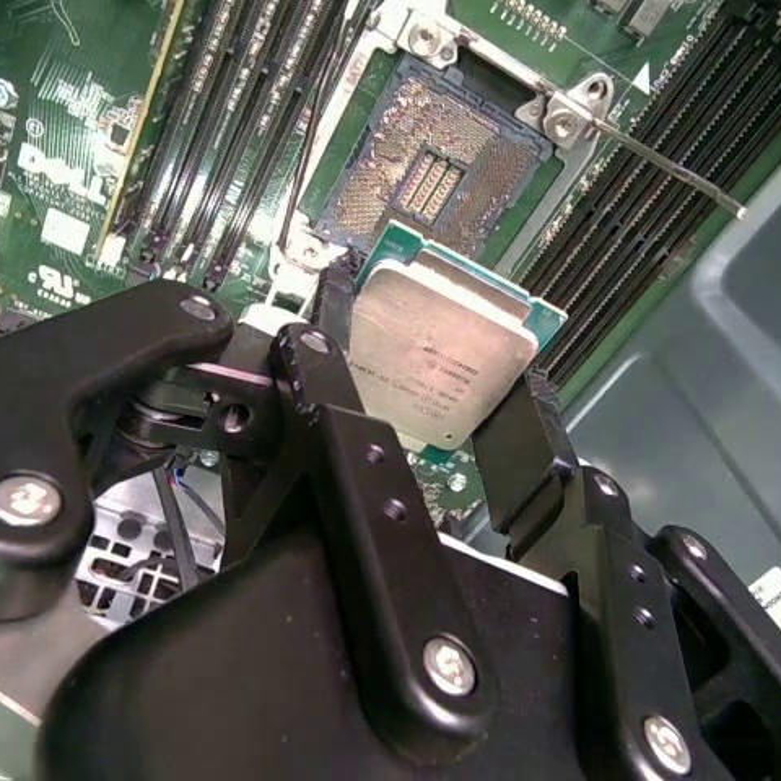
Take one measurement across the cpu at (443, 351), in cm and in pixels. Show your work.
True size ~ 4.3 cm
Edge pixels: (353, 302), (510, 389)
Size in pixels = sqrt((510 - 353)**2 + (389 - 302)**2) = 179 px
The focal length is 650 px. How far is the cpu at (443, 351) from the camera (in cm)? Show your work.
Distance from the camera = focal length * true size / size in pixels = 650 * 4.3 / 179 = 15.6 cm
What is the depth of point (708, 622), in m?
0.104
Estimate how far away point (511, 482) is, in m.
0.140
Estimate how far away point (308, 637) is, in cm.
6.7
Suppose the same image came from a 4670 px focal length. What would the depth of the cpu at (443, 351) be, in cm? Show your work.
Distance from the camera = focal length * true size / size in pixels = 4670 * 4.3 / 179 = 112.2 cm
